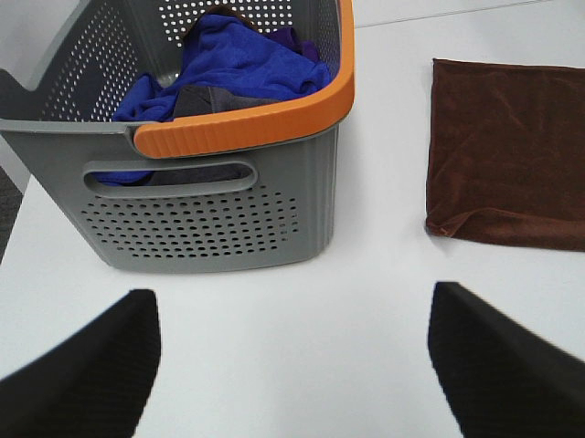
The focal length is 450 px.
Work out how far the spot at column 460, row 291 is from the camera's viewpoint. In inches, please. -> Depth: 4.4 in.
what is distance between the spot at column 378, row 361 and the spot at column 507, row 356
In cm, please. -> Looks like 29.8 cm.
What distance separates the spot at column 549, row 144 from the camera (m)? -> That's 0.502 m.
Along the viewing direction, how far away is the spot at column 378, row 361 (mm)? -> Roughly 362 mm.
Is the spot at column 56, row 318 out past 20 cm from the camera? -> Yes.
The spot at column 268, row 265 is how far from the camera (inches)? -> Looks like 16.5 in.
